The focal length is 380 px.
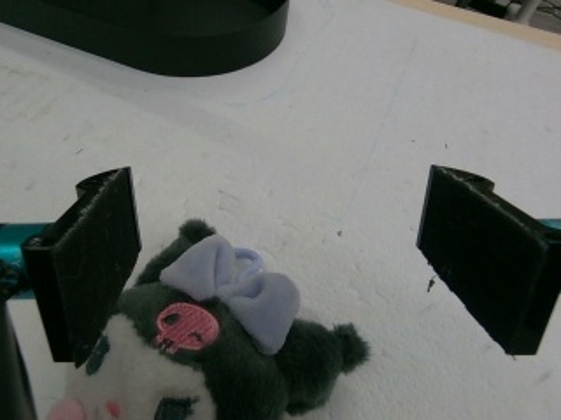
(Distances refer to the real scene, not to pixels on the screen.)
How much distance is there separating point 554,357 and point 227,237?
0.149 meters

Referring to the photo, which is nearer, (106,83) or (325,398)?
(325,398)

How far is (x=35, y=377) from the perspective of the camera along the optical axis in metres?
0.136

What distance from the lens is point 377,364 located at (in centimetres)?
15.6

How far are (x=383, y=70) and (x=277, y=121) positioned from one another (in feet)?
0.325

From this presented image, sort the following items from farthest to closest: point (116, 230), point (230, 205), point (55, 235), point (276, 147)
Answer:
point (276, 147), point (230, 205), point (116, 230), point (55, 235)

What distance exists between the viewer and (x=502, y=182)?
227 millimetres

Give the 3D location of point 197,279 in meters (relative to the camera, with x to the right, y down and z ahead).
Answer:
(-0.027, 0.022, 0.119)

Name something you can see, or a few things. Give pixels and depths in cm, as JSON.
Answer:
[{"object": "dark plush toy", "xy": [220, 350], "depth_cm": 10.1}]

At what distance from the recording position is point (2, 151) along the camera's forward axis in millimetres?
198

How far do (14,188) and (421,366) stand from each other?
0.686ft

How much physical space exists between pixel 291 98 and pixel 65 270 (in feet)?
0.679

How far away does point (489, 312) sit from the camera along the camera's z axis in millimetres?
90

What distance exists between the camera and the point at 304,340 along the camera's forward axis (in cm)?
12.4

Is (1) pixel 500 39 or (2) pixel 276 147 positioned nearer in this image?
(2) pixel 276 147

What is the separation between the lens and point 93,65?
250mm

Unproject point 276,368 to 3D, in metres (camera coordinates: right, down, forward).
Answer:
(-0.002, 0.047, 0.112)

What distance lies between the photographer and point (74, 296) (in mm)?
72
